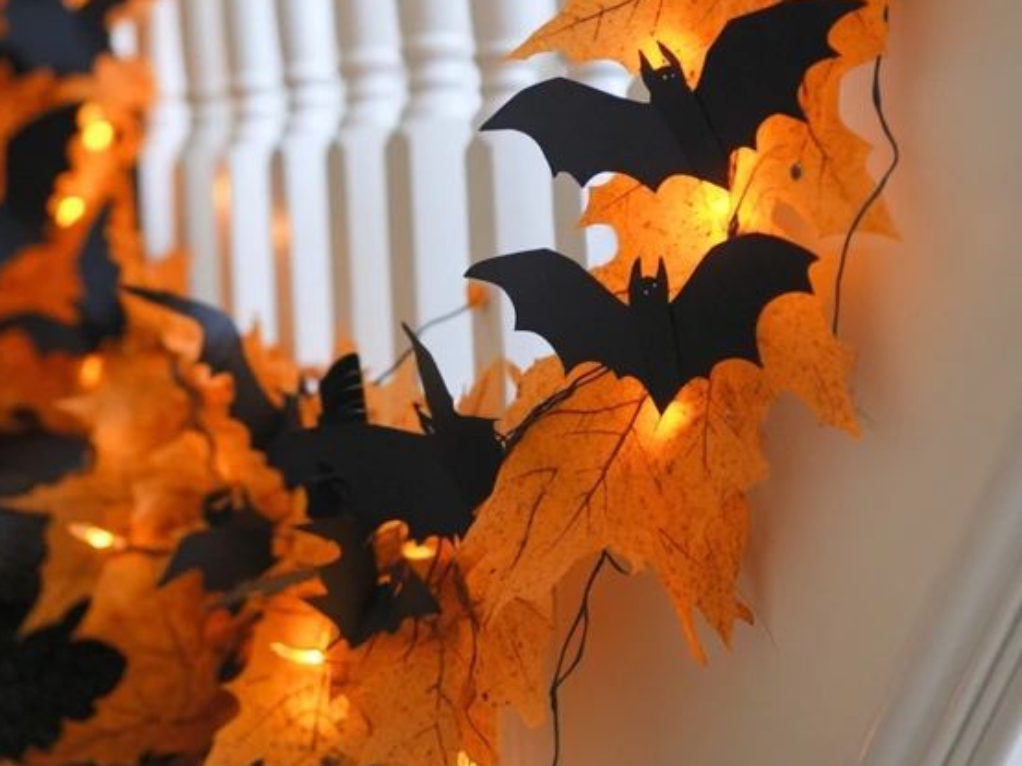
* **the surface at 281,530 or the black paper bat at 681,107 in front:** The black paper bat at 681,107
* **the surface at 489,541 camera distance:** 112.1 cm
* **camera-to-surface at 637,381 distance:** 111.6 cm
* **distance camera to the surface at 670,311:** 110.0 cm
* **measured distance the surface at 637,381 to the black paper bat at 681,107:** 9.9 cm
